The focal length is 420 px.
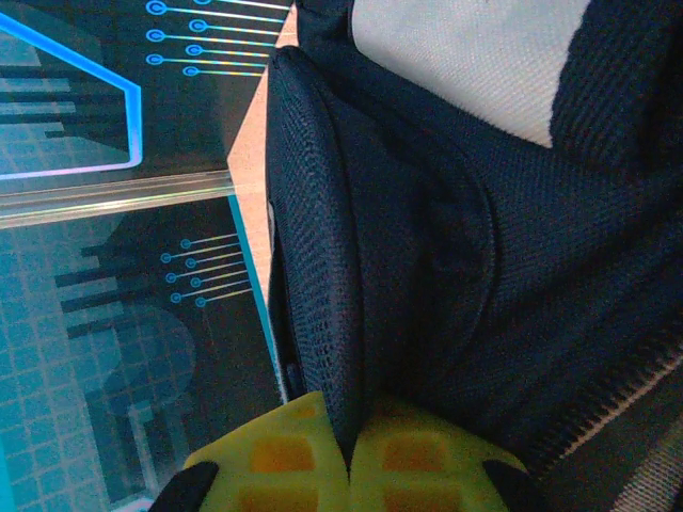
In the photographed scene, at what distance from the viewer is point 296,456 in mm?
70

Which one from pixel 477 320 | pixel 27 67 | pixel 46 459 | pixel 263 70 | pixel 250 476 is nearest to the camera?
pixel 250 476

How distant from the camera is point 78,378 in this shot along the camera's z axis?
0.66 meters

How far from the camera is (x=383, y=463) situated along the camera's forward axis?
6.3cm

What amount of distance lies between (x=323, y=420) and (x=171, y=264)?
73.6 centimetres

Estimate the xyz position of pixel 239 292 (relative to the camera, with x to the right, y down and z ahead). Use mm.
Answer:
(-195, 61, 786)

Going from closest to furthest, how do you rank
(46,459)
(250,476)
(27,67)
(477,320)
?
(250,476)
(477,320)
(27,67)
(46,459)

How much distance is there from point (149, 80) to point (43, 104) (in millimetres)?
119

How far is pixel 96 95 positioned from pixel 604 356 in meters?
0.56

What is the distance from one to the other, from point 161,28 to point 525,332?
1.483 feet

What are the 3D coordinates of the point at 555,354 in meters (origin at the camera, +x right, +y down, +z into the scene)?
(0.039, 0.017, 0.076)

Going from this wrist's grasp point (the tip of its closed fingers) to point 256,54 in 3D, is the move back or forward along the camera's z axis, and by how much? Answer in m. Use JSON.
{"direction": "forward", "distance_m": 0.383}

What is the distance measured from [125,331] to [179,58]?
0.46m

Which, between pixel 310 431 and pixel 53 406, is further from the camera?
pixel 53 406

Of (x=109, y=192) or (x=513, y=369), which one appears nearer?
(x=513, y=369)

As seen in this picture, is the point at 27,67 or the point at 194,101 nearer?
the point at 27,67

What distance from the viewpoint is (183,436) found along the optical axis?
0.70m

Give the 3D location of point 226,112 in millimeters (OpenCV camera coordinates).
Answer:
(-163, -207, 582)

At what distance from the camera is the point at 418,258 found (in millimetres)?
82

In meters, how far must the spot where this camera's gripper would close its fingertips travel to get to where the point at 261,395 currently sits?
0.72

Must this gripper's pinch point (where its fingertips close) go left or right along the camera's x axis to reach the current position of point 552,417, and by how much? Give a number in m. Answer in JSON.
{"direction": "right", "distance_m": 0.038}

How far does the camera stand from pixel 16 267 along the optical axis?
0.65m

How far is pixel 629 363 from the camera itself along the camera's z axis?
2.82 inches

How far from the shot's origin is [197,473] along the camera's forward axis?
60mm

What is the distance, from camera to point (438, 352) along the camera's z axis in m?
0.09

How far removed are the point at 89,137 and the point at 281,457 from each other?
613mm

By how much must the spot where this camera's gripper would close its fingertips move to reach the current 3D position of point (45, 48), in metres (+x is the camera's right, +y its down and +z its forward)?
(-0.279, -0.232, 0.293)
